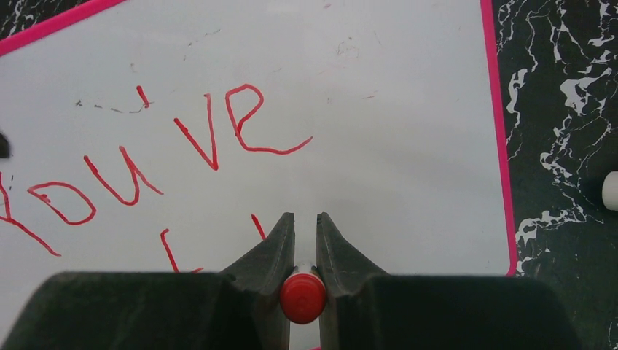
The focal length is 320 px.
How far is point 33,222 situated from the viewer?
20.5 cm

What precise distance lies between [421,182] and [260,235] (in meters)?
0.118

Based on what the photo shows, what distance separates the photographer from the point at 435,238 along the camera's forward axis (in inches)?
9.47

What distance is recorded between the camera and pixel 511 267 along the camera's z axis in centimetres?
26.5

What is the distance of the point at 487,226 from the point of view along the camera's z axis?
239 millimetres

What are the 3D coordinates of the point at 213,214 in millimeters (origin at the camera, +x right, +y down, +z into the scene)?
(-65, 24, 214)

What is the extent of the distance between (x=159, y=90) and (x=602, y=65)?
1.334 ft

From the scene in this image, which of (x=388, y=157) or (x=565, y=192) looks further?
(x=565, y=192)

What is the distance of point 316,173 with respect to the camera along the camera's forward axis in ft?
0.682

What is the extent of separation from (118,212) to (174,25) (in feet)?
0.408

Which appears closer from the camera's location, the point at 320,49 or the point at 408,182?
the point at 320,49

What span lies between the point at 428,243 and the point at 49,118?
0.263 meters

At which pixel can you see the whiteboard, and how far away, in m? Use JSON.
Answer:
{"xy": [379, 87], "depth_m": 0.187}

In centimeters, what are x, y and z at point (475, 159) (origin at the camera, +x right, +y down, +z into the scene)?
(11.3, -1.3, 21.3)

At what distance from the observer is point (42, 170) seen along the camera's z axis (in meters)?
0.191

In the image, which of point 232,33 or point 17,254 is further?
point 17,254

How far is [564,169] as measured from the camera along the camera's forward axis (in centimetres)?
29.7

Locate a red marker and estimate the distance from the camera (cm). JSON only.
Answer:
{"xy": [302, 297], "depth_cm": 7.7}

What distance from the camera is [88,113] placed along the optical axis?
0.179 meters
